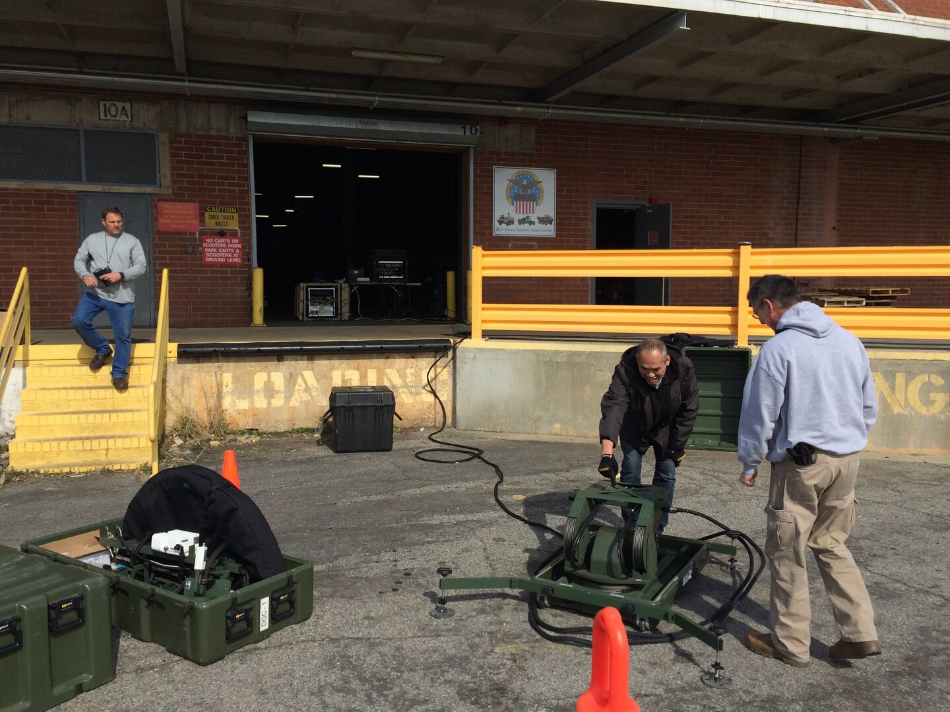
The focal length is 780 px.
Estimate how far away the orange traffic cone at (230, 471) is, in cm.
623.8
